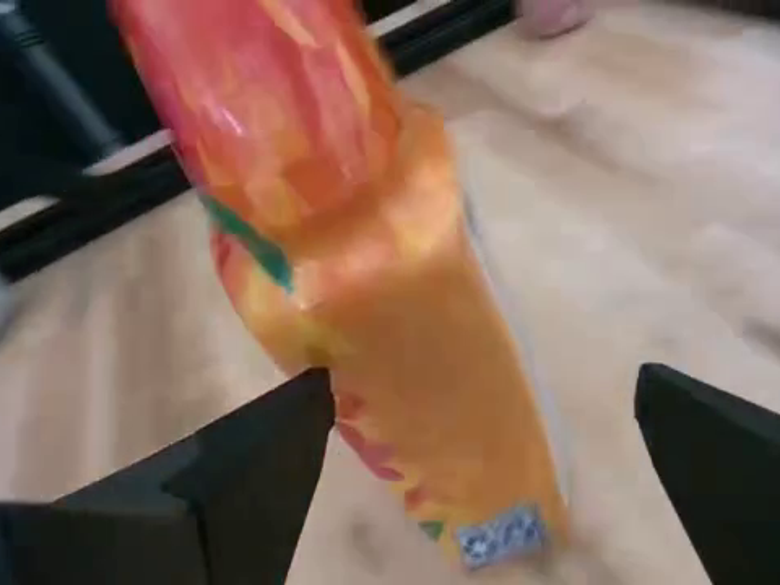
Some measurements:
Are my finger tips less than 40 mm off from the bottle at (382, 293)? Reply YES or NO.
YES

